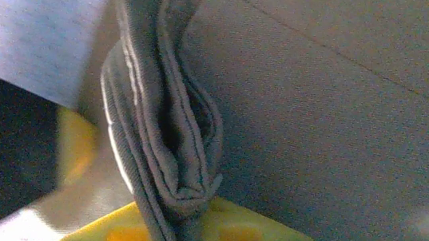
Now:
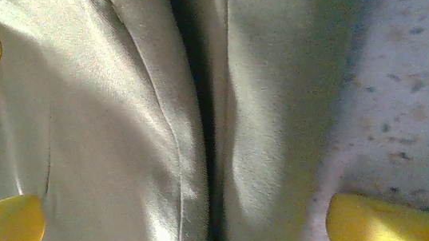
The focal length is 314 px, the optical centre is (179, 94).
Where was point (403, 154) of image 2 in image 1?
out of view
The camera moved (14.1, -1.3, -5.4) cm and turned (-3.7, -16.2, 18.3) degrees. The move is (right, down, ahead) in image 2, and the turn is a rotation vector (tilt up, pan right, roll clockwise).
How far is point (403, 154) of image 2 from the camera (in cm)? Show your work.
Same point in image 1: out of view, so can't triangulate
Estimated depth ≈ 8.3 cm
